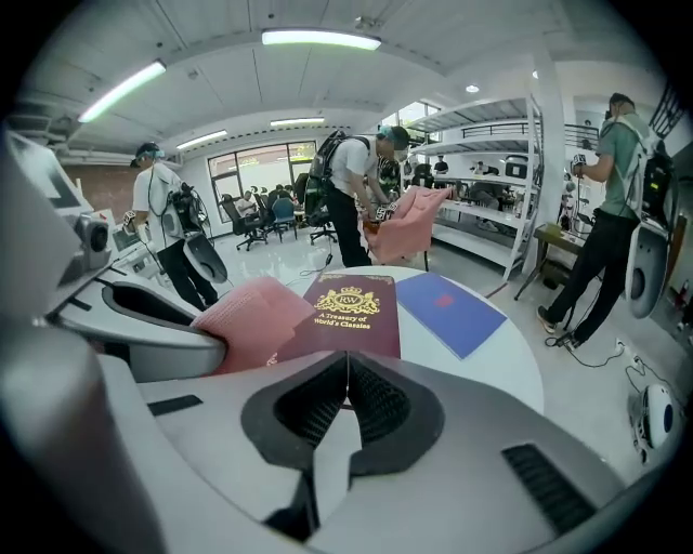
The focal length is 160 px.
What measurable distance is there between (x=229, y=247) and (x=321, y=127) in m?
4.440

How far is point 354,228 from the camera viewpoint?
4.817 feet

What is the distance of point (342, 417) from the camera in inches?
5.79

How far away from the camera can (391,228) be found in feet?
4.035

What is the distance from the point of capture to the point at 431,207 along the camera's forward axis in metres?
1.195

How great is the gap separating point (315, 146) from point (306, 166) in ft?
2.268

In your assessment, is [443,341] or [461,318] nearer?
[443,341]

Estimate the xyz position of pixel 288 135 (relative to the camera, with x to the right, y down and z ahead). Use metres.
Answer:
(-1.858, -4.202, 4.013)

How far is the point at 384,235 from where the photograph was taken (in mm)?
1261

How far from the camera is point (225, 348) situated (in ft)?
0.309

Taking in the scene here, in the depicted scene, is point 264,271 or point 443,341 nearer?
point 443,341

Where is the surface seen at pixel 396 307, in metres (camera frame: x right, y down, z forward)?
(0.070, 0.052, 0.234)

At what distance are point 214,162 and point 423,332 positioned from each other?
677.1 centimetres

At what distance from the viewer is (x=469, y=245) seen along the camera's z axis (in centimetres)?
175.8

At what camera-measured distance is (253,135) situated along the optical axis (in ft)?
12.268

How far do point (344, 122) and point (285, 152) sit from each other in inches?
80.69

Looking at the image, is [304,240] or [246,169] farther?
[246,169]

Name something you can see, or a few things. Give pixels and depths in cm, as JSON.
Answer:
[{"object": "book", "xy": [355, 312], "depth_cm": 23.4}, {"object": "pink chair", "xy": [403, 237], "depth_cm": 128.5}, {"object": "cloth", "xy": [250, 316], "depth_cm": 10.9}]
